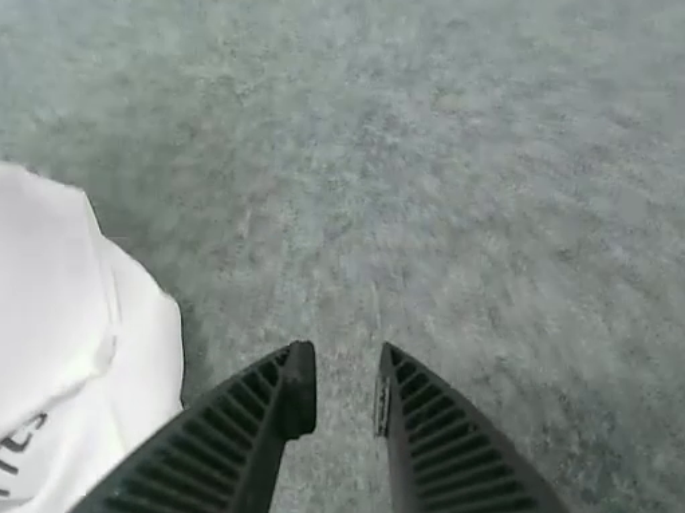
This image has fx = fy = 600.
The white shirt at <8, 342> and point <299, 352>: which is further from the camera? The white shirt at <8, 342>.
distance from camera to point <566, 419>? 22.4 centimeters.
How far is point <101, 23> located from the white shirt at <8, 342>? 24.2 centimeters.
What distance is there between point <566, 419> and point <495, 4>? 26.7 centimeters.
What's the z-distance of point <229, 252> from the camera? 27.2 centimeters.
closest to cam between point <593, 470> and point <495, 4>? Point <593, 470>.
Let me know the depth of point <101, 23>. 37.3 centimeters.
